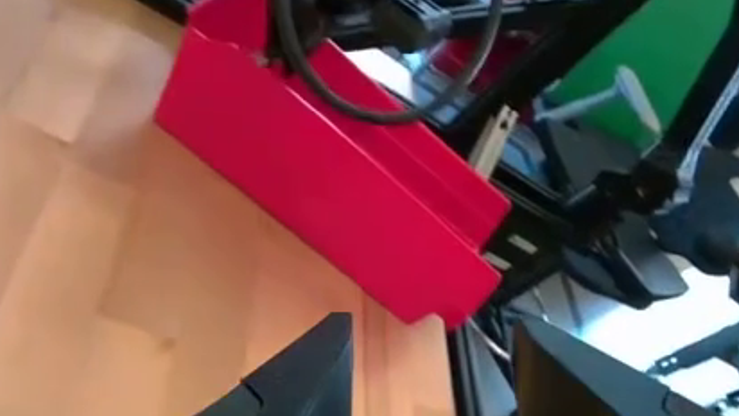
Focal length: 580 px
Prompt: The point at [476, 146] or the point at [316, 219]: which one is farther away from the camera?
(A) the point at [476, 146] (B) the point at [316, 219]
Response: A

Prompt: Check which of the point at [95, 169] and the point at [128, 343] is farther from the camera.
(A) the point at [95, 169] (B) the point at [128, 343]
Response: A

Prompt: Say the depth of the point at [250, 321].
(A) 649 millimetres (B) 1101 millimetres (C) 382 millimetres (D) 225 millimetres
Response: C

Prompt: Quick one: depth of the point at [34, 63]?
(A) 236 millimetres (B) 393 millimetres
Response: B

Prompt: The point at [69, 79] — depth?
(A) 1217 millimetres (B) 701 millimetres (C) 404 millimetres
Response: C

Prompt: If you stretched a string from the point at [476, 146] straight to the point at [34, 63], how long would it be?
(A) 699 millimetres (B) 397 millimetres (C) 225 millimetres (D) 128 millimetres
Response: B

Prompt: Estimate the real-world distance between the point at [316, 219] and the point at [128, 343].
(A) 168 millimetres (B) 457 millimetres (C) 277 millimetres (D) 755 millimetres
Response: A

